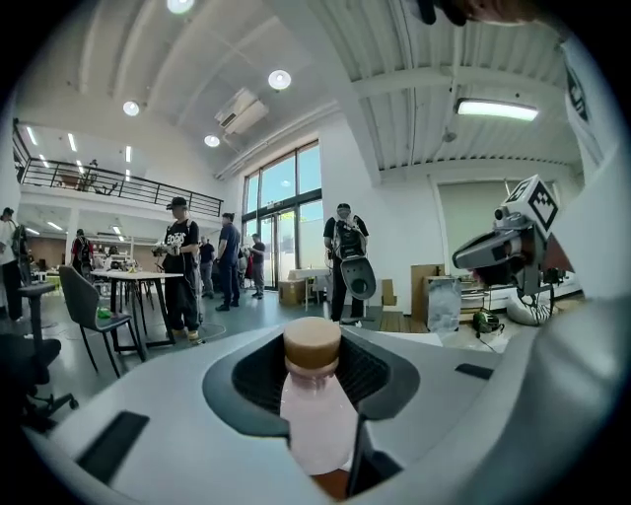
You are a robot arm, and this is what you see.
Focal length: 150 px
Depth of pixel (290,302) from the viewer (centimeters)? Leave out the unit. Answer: 296.3
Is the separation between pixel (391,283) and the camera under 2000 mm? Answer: Nope
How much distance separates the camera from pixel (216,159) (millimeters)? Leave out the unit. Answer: 4955
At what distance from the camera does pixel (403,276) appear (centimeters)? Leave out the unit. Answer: 242.0
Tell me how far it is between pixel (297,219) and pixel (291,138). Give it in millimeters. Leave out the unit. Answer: 2531
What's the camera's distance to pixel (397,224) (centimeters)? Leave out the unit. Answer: 249.1
